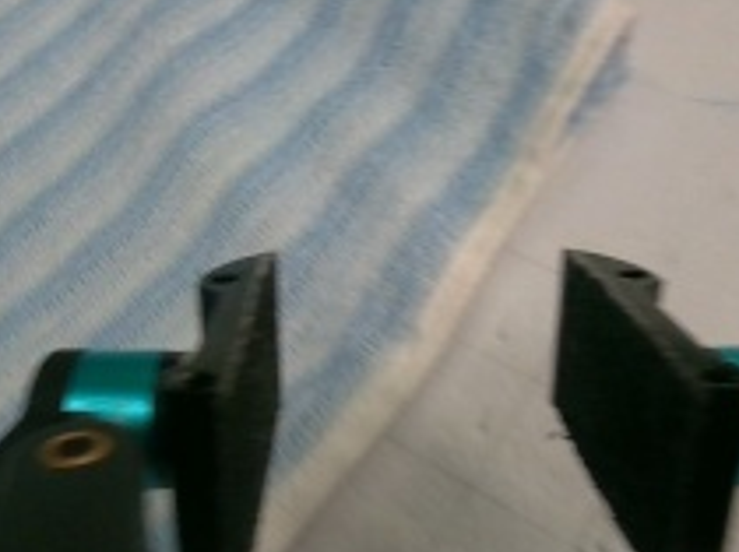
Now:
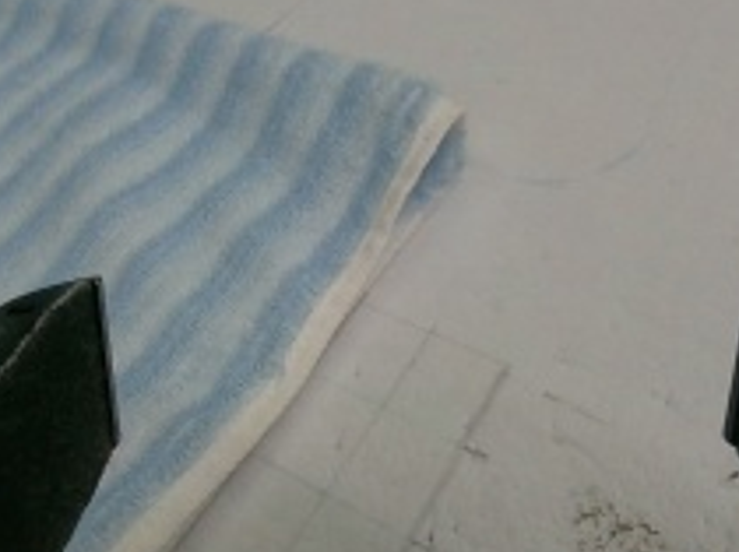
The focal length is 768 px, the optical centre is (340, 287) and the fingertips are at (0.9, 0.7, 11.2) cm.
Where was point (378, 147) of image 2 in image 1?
[526, 55]
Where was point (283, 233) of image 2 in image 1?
[409, 161]
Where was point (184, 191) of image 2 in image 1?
[287, 105]
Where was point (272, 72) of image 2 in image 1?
out of view
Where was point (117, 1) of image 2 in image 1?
out of view
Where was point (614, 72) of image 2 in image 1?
out of view
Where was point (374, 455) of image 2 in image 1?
[527, 440]
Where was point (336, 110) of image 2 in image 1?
[471, 8]
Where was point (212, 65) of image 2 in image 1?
out of view
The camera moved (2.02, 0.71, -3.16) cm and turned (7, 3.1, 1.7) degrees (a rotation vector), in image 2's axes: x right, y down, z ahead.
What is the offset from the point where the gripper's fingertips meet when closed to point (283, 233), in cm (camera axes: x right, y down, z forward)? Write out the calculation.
In image 1: (409, 161)
Lens distortion: small
Without the rotation = (409, 161) rotated by (-7, -3.1, -1.7) degrees = (364, 255)
Disparity in x = 364 - 283 = 81 px
Pixels from centre = 364 - 340 = 24 px
Depth = (focal length * move right - pixels from centre * move ahead) / disparity = (768 * 2.02 - 24 * (-3.16)) / 81 = (1551.36 - (-75.84)) / 81 = 1627.2 / 81 = 20.1 cm
Right of the camera = (x - centre x) * depth / focal length = (283 - 340) * 20.1 / 768 = -1.5 cm
Down from the camera = (y - centre y) * depth / focal length = (233 - 287) * 20.1 / 768 = -1.4 cm
From the fingertips = (right, down, depth) - fingertips = (-1.5, -1.4, 20.1) - (0.9, 0.7, 11.2) = (-2.4, -2.1, 8.9) cm
Between the fingers? no
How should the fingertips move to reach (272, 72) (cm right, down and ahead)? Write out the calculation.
In image 1: out of view, so can't triangulate
Depth by eye ≈ 24.0 cm
Right of the camera = (x - centre x) * depth / focal length = (272 - 340) * 24.0 / 768 = -2.1 cm
Down from the camera = (y - centre y) * depth / focal length = (72 - 287) * 24.0 / 768 = -6.7 cm
From the fingertips = (right, down, depth) - fingertips = (-2.1, -6.7, 24.0) - (0.9, 0.7, 11.2) = (-3.0, -7.4, 12.8) cm
Between the fingers? no
